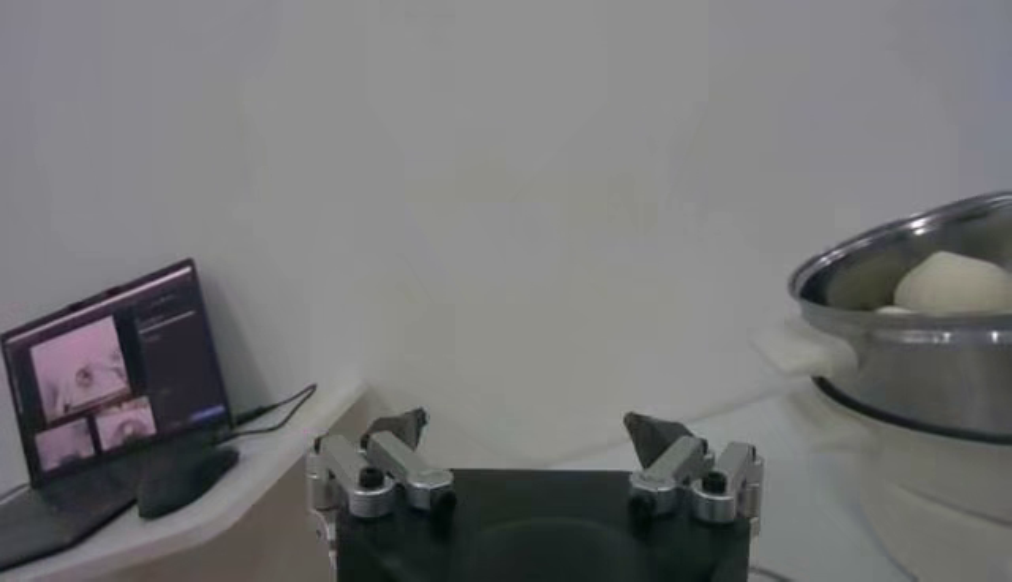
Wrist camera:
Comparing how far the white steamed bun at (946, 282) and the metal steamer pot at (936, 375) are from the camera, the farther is the white steamed bun.
